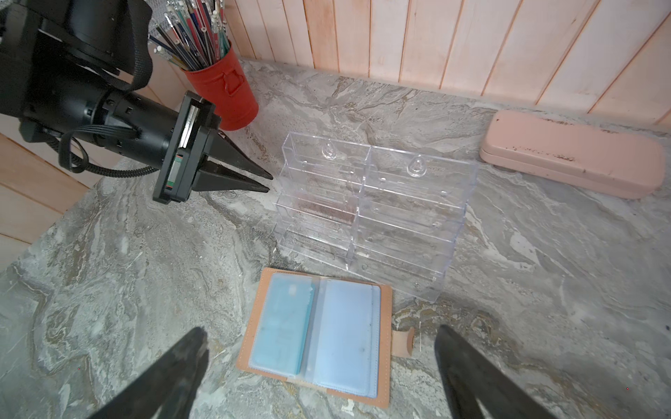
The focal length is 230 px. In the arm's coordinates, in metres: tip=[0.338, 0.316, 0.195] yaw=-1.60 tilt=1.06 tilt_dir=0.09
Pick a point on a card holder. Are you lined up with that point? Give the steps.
Card holder: at (381, 337)
Going straight down, the gripper lands at: (358, 361)
Gap right in the picture ≈ 0.025 m
Gap up in the picture ≈ 0.020 m
Picture right, in the arm's axes = (cos(yaw), sin(yaw)) = (cos(-1.60), sin(-1.60)) = (-0.029, -1.000)
Picture up, in the arm's axes = (-sin(yaw), cos(yaw)) = (1.000, -0.029)
Move = gap right × picture right + gap up × picture up = 0.025 × (-0.029, -1.000) + 0.020 × (1.000, -0.029) = (0.019, -0.026) m
New position = tip + move = (0.338, 0.316) + (0.019, -0.026) = (0.357, 0.290) m
Length of the move = √(0.019² + (-0.026)²) = 0.032 m
Lined up (within 0.02 m)? 0.032 ≥ 0.02, so no
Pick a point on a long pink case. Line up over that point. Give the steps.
Long pink case: at (573, 155)
Going straight down, the gripper lands at: (358, 361)
Gap right in the picture ≈ 0.269 m
Gap up in the picture ≈ 0.191 m
Picture right, in the arm's axes = (cos(yaw), sin(yaw)) = (cos(-1.60), sin(-1.60)) = (-0.029, -1.000)
Picture up, in the arm's axes = (-sin(yaw), cos(yaw)) = (1.000, -0.029)
Move = gap right × picture right + gap up × picture up = 0.269 × (-0.029, -1.000) + 0.191 × (1.000, -0.029) = (0.183, -0.275) m
New position = tip + move = (0.338, 0.316) + (0.183, -0.275) = (0.521, 0.041) m
Length of the move = √(0.183² + (-0.275)²) = 0.330 m
Lined up already (within 0.02 m)? 0.330 ≥ 0.02, so no
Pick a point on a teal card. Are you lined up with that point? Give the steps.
Teal card: at (279, 323)
Going straight down, the gripper lands at: (358, 361)
Gap right in the picture ≈ -0.084 m
Gap up in the picture ≈ 0.034 m
Picture right, in the arm's axes = (cos(yaw), sin(yaw)) = (cos(-1.60), sin(-1.60)) = (-0.029, -1.000)
Picture up, in the arm's axes = (-sin(yaw), cos(yaw)) = (1.000, -0.029)
Move = gap right × picture right + gap up × picture up = -0.084 × (-0.029, -1.000) + 0.034 × (1.000, -0.029) = (0.036, 0.083) m
New position = tip + move = (0.338, 0.316) + (0.036, 0.083) = (0.374, 0.399) m
Length of the move = √(0.036² + 0.083²) = 0.090 m
Lined up (within 0.02 m)? 0.090 ≥ 0.02, so no
